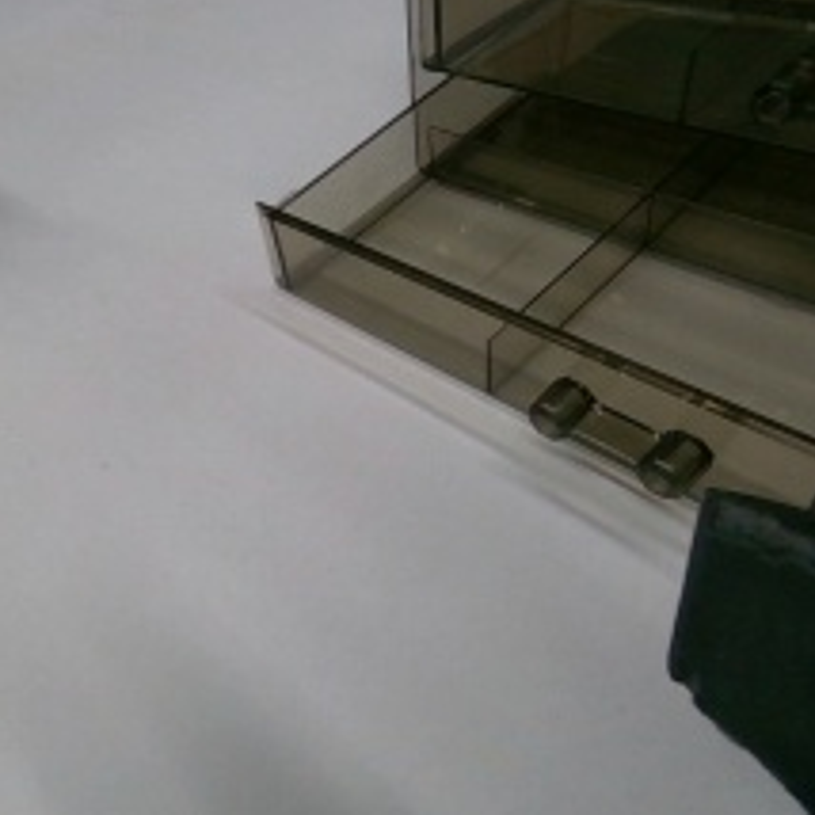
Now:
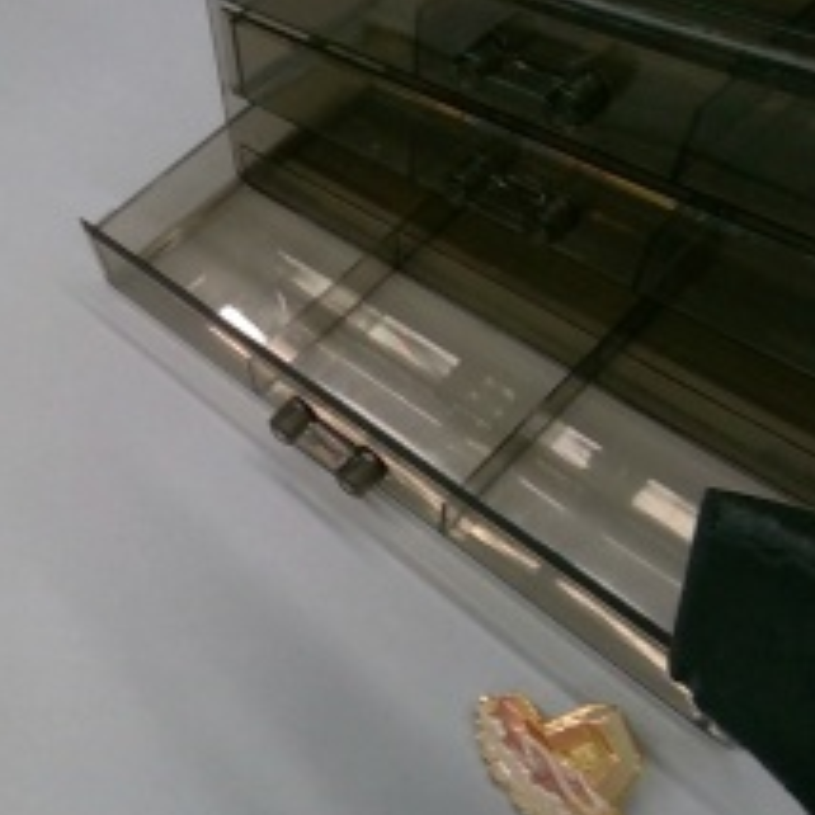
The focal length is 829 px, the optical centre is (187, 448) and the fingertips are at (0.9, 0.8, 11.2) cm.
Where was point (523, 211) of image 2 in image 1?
out of view
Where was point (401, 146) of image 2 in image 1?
[672, 79]
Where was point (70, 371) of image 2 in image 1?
[244, 379]
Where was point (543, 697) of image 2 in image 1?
out of view
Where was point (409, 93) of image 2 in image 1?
[696, 12]
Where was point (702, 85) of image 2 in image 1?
out of view
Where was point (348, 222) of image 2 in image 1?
[568, 207]
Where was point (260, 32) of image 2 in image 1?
out of view
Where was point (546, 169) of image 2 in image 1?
out of view
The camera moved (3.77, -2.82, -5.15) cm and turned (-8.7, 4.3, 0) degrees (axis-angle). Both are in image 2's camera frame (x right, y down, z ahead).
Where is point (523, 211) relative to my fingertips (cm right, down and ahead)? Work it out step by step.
Match in image 1: out of view, so can't triangulate
Depth by eye ≈ 21.3 cm
Right of the camera = (x - centre x) × depth / focal length = (523 - 187) × 21.3 / 829 = 8.6 cm
Down from the camera = (y - centre y) × depth / focal length = (211 - 448) × 21.3 / 829 = -6.1 cm
From the fingertips = (right, down, depth) - fingertips = (8.6, -6.1, 21.3) - (0.9, 0.8, 11.2) = (7.7, -6.9, 10.1) cm
Is that point where the fingertips would close? no
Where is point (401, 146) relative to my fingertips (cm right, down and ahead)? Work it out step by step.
Match in image 1: (672, 79)
Lens distortion: small
Without the rotation = (672, 79) rotated by (8.7, -4.3, 0) degrees = (628, -64)
Disparity in x = 628 - 401 = 227 px
Pixels from centre = 628 - 187 = 441 px
Depth = (focal length × move right - pixels from centre × move ahead) / disparity = (829 × 3.77 - 441 × (-5.15)) / 227 = (3125.33 - (-2271.15)) / 227 = 5396.48 / 227 = 23.8 cm
Right of the camera = (x - centre x) × depth / focal length = (401 - 187) × 23.8 / 829 = 6.1 cm
Down from the camera = (y - centre y) × depth / focal length = (146 - 448) × 23.8 / 829 = -8.7 cm
From the fingertips = (right, down, depth) - fingertips = (6.1, -8.7, 23.8) - (0.9, 0.8, 11.2) = (5.2, -9.5, 12.6) cm
Is that point where the fingertips would close? no
